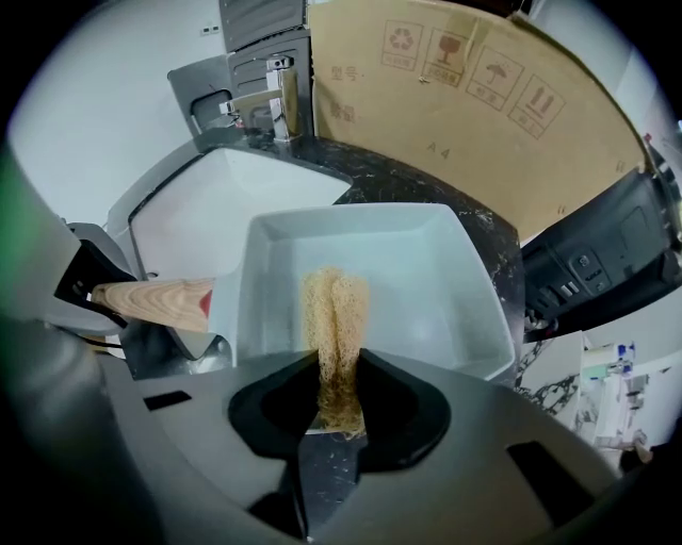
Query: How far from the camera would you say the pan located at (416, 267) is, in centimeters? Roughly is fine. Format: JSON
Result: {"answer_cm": 15}
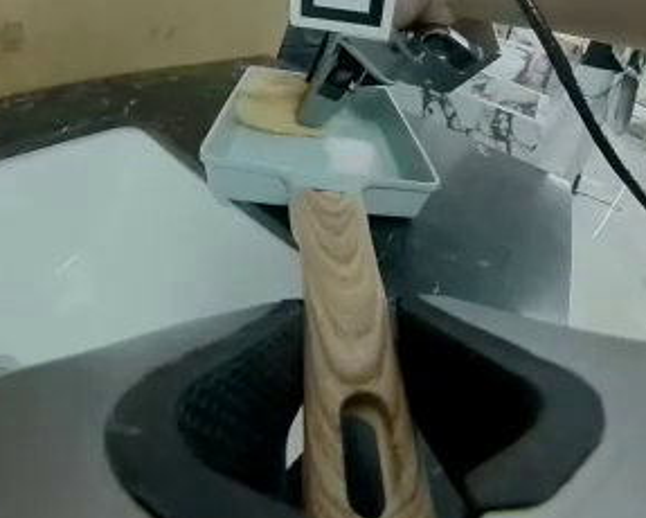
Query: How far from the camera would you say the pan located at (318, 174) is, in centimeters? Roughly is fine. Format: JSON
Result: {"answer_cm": 21}
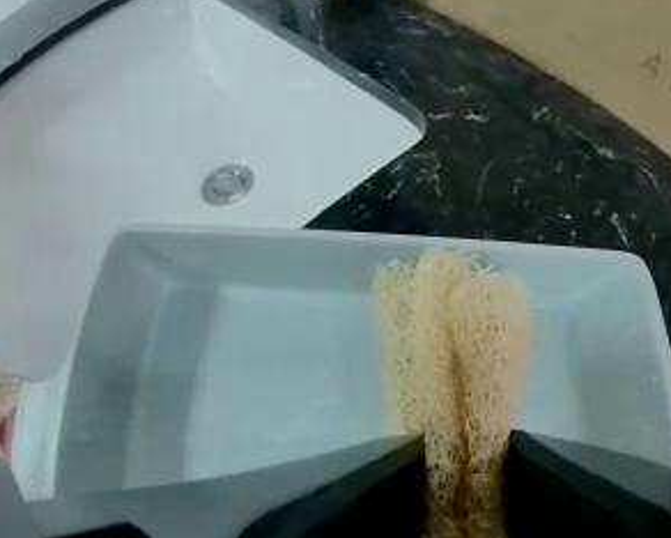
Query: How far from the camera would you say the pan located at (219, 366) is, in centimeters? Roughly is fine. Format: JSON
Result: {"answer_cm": 14}
